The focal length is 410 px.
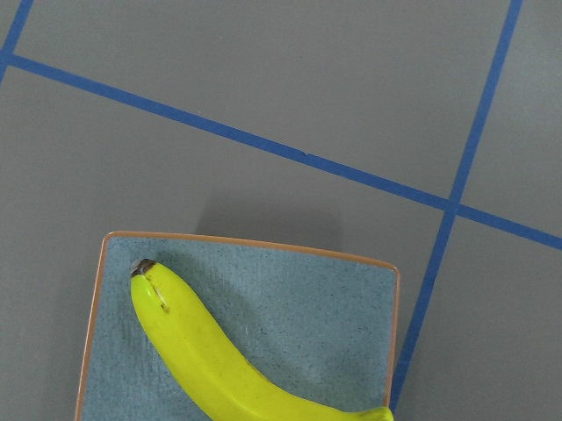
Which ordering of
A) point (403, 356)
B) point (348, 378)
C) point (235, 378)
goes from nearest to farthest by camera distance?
1. point (235, 378)
2. point (348, 378)
3. point (403, 356)

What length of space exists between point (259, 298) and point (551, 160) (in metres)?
0.283

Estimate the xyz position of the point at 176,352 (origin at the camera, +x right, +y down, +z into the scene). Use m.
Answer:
(-0.068, 0.090, 0.263)

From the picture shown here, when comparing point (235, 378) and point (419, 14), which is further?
point (419, 14)

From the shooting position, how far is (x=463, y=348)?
1.144 ft

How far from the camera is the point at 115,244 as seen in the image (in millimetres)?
280

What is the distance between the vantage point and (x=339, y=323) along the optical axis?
29.3 centimetres

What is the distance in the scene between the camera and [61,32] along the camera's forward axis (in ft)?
1.152

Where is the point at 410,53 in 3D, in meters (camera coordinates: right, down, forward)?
(0.114, -0.140, 0.359)

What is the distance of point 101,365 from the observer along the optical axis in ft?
0.932

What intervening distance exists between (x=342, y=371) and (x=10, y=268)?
28.3 centimetres

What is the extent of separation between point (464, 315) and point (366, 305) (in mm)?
117

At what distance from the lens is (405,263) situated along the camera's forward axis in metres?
0.350

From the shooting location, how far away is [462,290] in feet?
1.152

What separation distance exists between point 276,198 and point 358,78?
0.420 ft

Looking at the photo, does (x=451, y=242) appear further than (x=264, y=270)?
Yes

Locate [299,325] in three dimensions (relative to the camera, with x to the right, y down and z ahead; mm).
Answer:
(14, 83, 296)

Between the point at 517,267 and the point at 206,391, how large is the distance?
27.8 centimetres

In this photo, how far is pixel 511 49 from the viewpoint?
1.189ft

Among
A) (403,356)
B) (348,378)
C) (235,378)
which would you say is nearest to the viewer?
(235,378)

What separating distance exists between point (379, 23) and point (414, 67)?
0.164 ft

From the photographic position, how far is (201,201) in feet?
1.141

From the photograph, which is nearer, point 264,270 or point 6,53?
point 264,270
